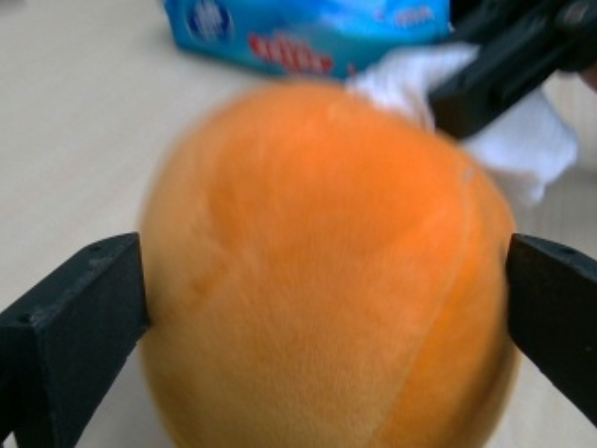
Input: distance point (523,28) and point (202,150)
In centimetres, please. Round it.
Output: 10 cm
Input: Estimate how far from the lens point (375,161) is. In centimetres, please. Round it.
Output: 9 cm
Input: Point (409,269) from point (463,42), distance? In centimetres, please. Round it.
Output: 10 cm
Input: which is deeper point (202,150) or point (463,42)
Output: Point (463,42)
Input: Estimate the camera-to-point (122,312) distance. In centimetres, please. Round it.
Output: 8 cm
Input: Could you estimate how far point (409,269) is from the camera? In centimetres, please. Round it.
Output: 9 cm
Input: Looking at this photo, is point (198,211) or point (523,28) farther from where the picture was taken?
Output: Point (523,28)
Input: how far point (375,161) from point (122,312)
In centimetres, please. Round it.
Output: 6 cm
